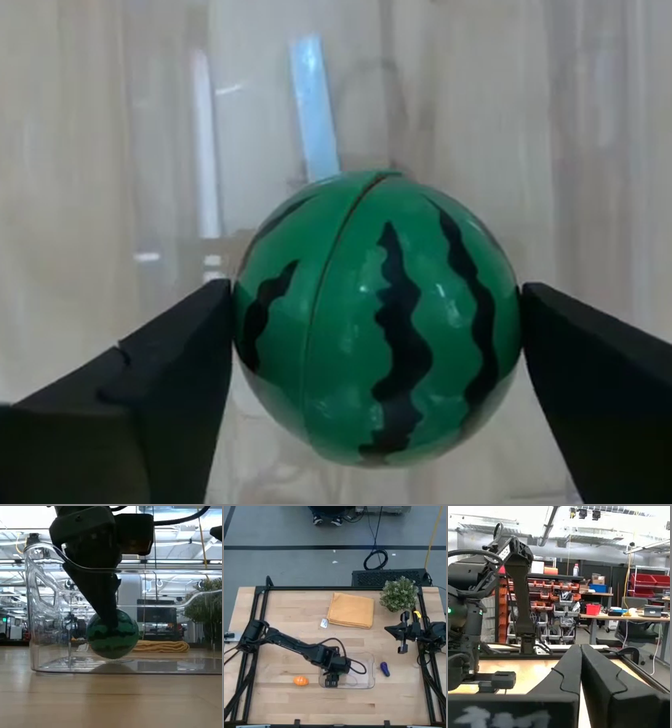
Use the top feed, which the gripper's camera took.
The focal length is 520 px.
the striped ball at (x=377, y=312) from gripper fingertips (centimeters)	2.4
